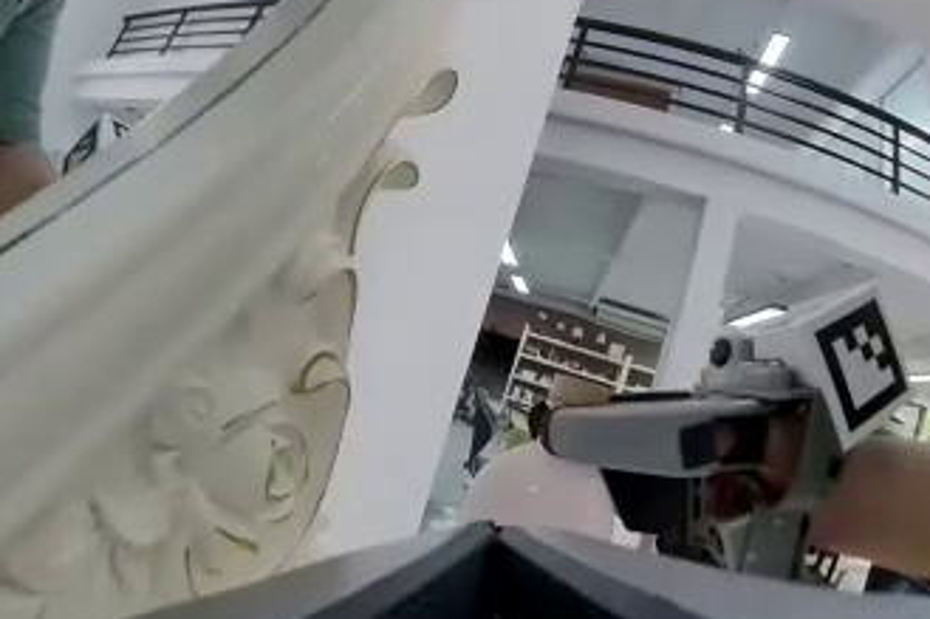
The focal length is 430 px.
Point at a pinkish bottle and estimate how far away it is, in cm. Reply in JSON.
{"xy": [546, 484], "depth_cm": 19.7}
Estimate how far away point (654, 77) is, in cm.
292.8
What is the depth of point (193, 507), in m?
0.13
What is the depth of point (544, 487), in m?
0.20
